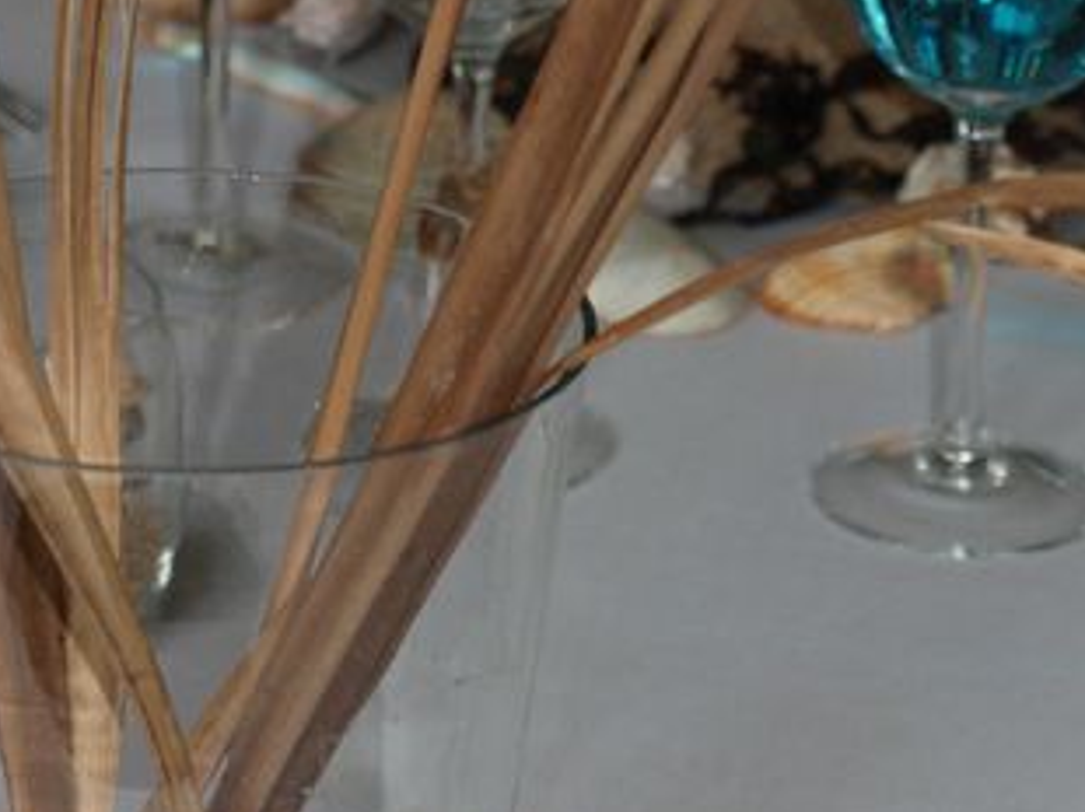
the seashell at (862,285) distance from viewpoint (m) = 1.32
